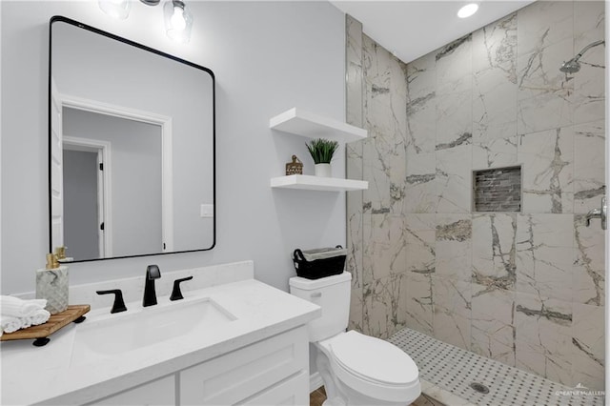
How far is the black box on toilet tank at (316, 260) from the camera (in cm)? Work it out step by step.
Edges: (293, 265), (346, 260)
Real size ≈ 32.0 cm
Size in the image = √((346 - 293)² + (265 - 260)²) = 53 px
Focal length ≈ 270 px
Distance from the camera = focal length · real size / size in the image = 270 · 32.0 / 53 = 163.0 cm
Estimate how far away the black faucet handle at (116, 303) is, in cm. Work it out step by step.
Edges: (96, 290), (127, 310)
Real size ≈ 14.0 cm
Size in the image = √((127 - 96)² + (310 - 290)²) = 37 px
Distance from the camera = focal length · real size / size in the image = 270 · 14.0 / 37 = 102.2 cm
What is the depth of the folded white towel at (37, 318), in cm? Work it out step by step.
Edges: (24, 327), (48, 311)
Real size ≈ 8.5 cm
Size in the image = √((48 - 24)² + (327 - 311)²) = 29 px
Distance from the camera = focal length · real size / size in the image = 270 · 8.5 / 29 = 79.1 cm
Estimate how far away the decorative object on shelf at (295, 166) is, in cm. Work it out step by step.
Edges: (294, 154), (294, 174)
Real size ≈ 12.5 cm
Size in the image = 174 - 154 = 20 px
Distance from the camera = focal length · real size / size in the image = 270 · 12.5 / 20 = 168.8 cm
